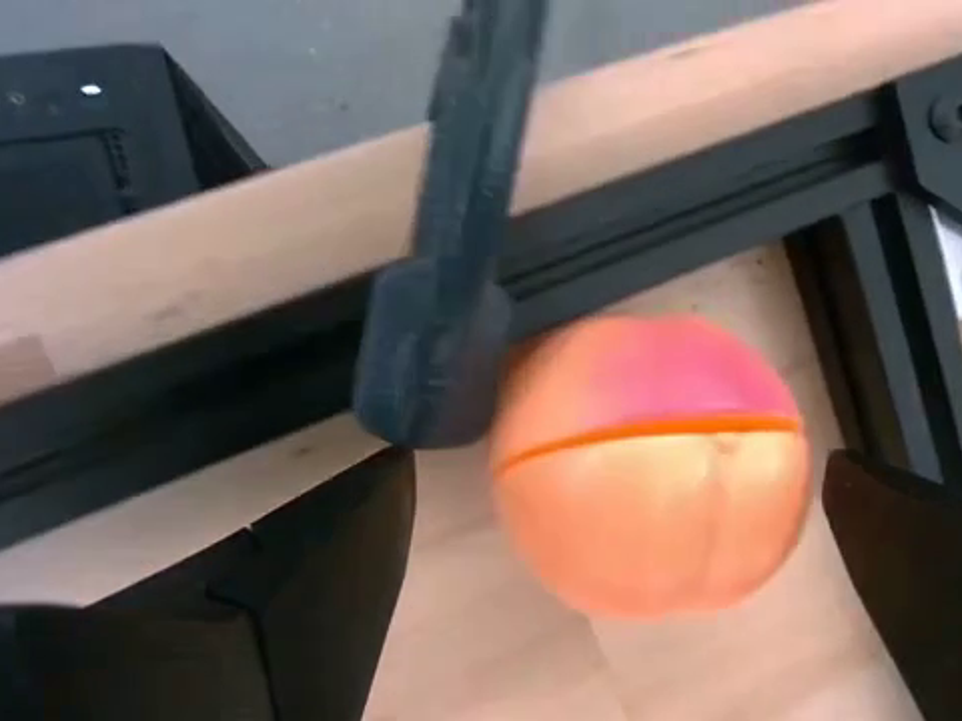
Reaching the ball near (648, 471) means the fingers travel 0.004 m right, 0.008 m up and 0.012 m back.
